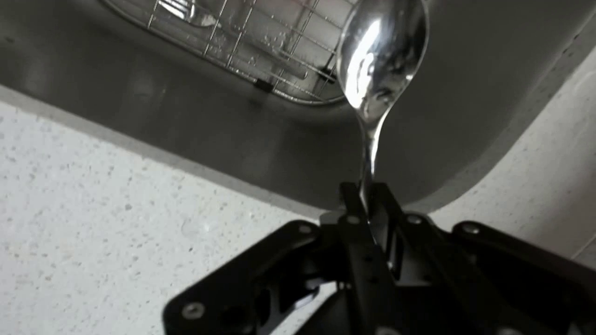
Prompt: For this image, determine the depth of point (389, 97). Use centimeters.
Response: 14.8 centimeters

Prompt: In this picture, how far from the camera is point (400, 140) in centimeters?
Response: 33.3 centimeters

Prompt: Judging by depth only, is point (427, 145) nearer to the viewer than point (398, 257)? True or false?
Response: false

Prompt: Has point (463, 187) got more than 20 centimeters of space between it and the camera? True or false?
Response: true

